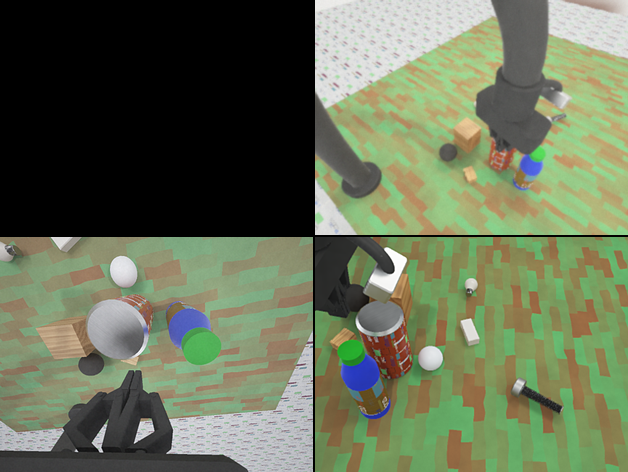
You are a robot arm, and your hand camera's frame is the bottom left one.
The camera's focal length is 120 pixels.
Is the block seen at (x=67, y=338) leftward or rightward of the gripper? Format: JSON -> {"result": "left"}
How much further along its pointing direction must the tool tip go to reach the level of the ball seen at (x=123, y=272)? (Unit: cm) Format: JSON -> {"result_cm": 9.9}
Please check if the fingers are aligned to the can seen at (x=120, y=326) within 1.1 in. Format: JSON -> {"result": false}
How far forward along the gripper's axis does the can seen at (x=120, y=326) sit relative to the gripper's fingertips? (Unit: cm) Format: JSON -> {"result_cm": 1.6}
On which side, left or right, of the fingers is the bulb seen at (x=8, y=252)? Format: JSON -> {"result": "left"}
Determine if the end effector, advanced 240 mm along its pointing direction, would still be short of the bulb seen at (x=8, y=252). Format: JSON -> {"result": false}
